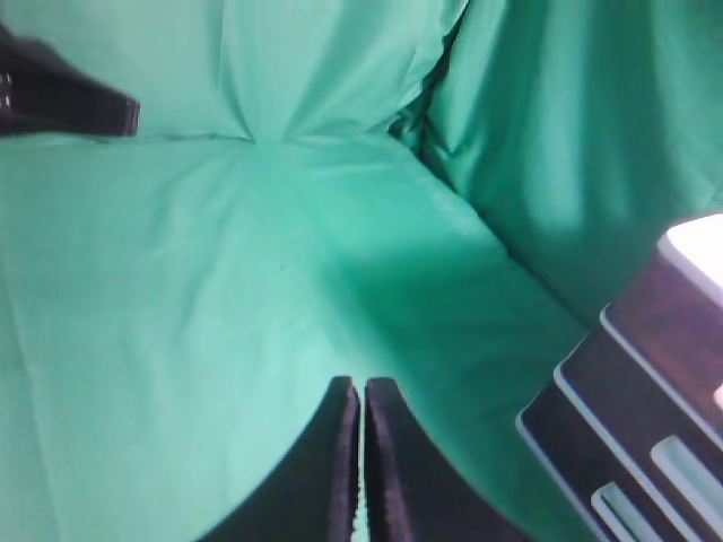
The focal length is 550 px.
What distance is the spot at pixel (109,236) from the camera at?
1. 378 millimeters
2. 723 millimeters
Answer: 2.
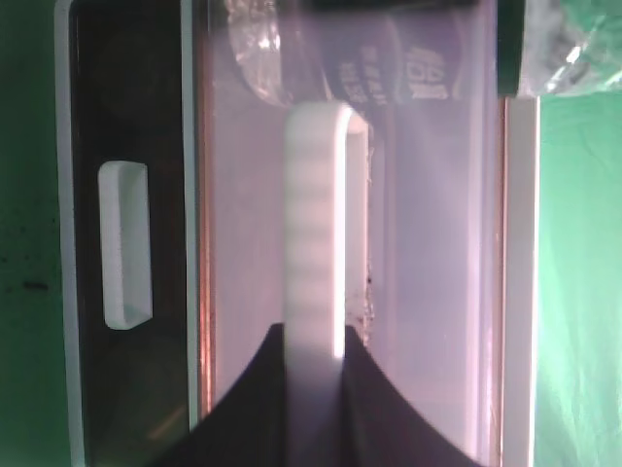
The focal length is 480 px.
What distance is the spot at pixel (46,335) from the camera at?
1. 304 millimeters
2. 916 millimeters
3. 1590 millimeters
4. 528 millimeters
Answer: 1.
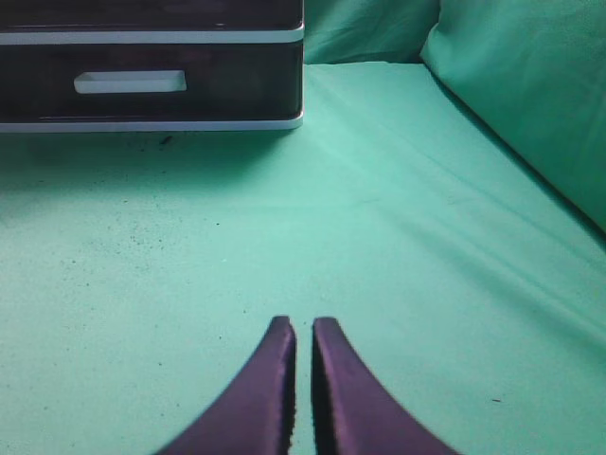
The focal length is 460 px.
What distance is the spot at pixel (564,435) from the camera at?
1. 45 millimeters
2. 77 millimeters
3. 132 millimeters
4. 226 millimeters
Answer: 4.
